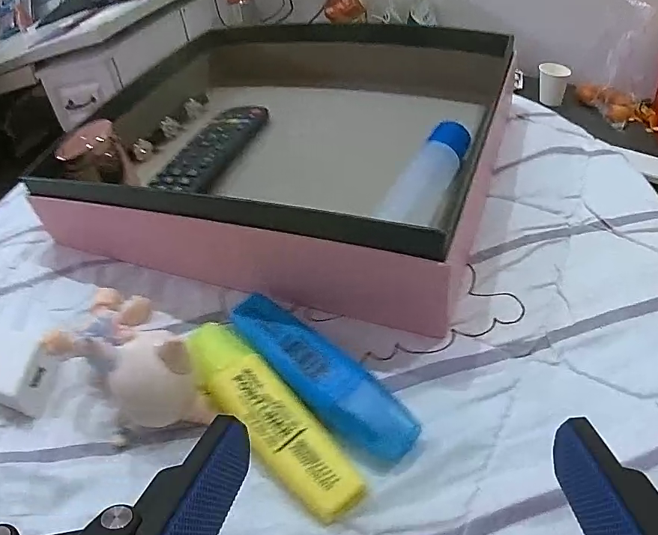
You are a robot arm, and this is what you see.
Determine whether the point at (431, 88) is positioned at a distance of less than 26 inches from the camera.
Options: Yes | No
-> Yes
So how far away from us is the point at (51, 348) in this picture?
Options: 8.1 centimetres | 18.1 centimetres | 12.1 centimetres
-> 18.1 centimetres
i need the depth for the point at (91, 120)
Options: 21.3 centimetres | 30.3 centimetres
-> 30.3 centimetres
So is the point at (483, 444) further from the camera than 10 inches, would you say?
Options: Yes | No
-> No
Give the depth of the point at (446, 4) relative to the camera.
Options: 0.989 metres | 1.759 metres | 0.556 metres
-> 0.989 metres
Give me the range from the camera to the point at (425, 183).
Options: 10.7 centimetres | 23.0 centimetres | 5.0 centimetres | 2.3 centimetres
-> 23.0 centimetres
